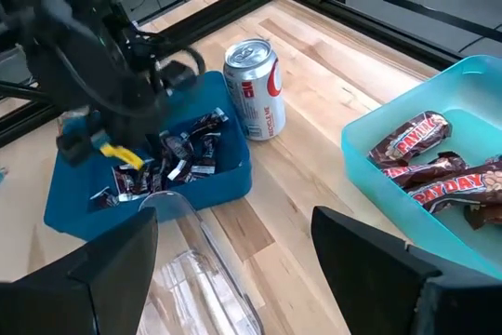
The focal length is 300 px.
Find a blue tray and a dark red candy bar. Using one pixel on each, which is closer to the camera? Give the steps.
Blue tray: pixel (77, 181), depth ≈ 42.8 cm
Dark red candy bar: pixel (426, 129), depth ≈ 32.7 cm
Compare the depths: 32.7 < 42.8
Answer: dark red candy bar
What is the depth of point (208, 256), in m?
0.342
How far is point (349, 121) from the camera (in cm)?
40.0
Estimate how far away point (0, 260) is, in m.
0.421
